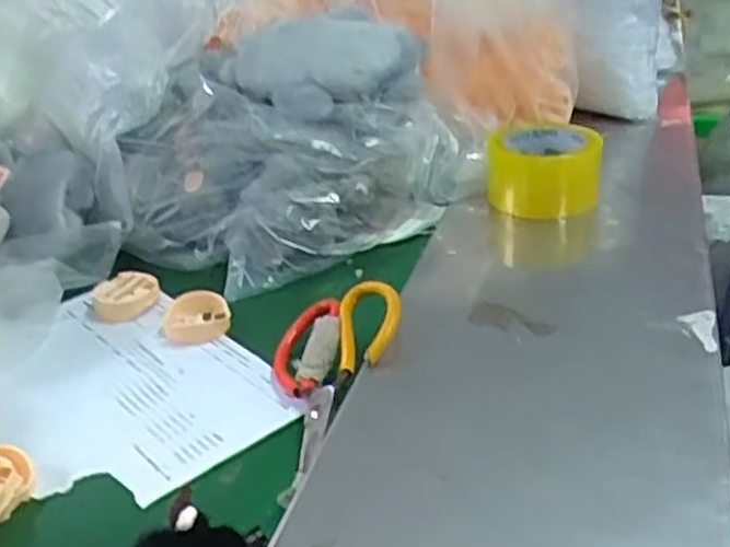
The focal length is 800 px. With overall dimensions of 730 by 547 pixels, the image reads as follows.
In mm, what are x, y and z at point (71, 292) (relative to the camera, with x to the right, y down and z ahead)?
(-265, 17, 730)

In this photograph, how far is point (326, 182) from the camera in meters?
0.753

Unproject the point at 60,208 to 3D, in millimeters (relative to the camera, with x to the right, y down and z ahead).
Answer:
(-283, -61, 752)

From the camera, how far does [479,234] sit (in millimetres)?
803

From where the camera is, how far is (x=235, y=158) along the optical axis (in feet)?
2.459

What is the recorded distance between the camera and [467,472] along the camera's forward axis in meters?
0.462

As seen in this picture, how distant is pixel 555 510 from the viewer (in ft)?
1.427

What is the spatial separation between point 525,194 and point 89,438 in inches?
18.75

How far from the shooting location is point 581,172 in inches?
30.68

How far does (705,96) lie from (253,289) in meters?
1.855

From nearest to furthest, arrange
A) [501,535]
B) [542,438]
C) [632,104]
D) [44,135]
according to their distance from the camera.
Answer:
[501,535]
[542,438]
[44,135]
[632,104]

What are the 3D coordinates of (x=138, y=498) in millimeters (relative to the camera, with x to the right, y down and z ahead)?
(-144, 143, 511)

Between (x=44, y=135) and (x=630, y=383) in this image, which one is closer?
(x=630, y=383)

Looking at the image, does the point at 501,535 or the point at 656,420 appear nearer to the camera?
the point at 501,535

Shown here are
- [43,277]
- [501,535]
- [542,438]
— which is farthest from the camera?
[43,277]

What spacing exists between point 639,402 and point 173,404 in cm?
32.6

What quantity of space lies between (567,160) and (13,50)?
1.964ft

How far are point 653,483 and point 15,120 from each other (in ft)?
2.331

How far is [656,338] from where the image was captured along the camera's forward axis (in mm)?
569

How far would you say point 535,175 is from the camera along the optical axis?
78.0cm

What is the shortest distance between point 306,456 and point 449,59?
44.9cm

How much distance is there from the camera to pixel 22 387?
0.605 m
